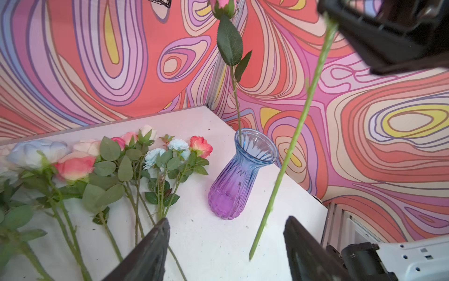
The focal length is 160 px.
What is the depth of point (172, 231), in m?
0.357
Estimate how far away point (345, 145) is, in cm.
55.7
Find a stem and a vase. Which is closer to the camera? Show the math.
Stem: pixel (332, 25), depth ≈ 13.3 cm
Vase: pixel (222, 201), depth ≈ 39.3 cm
Comparison: 13.3 < 39.3
Closer to the camera: stem
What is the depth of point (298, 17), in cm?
54.9
